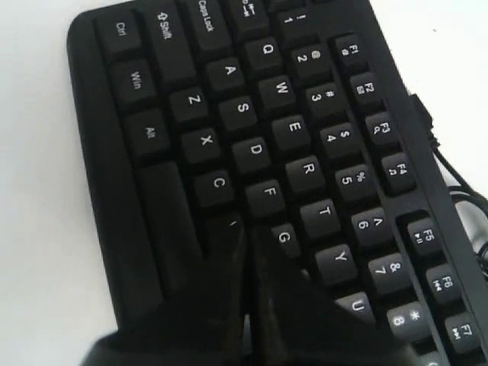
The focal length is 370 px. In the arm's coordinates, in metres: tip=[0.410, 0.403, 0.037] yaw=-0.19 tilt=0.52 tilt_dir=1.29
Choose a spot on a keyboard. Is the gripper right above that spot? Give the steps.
Keyboard: pixel (249, 112)
Spot straight below the gripper: (241, 265)
Offset right in the image ≈ 0.003 m
Offset up in the image ≈ 0.063 m
Image right, in the arm's axes = (cos(yaw), sin(yaw)) = (cos(-0.19), sin(-0.19)) = (0.982, -0.189)
Image up, in the arm's axes = (-sin(yaw), cos(yaw)) = (0.189, 0.982)
Move = offset right × image right + offset up × image up = 0.003 × (0.982, -0.189) + 0.063 × (0.189, 0.982) = (0.015, 0.061) m
Target = tip + move = (0.410, 0.403) + (0.015, 0.061) = (0.425, 0.464) m
Length of the move = √(0.015² + 0.061²) = 0.063 m
Lined up (within 0.02 m)? 0.063 ≥ 0.02, so no
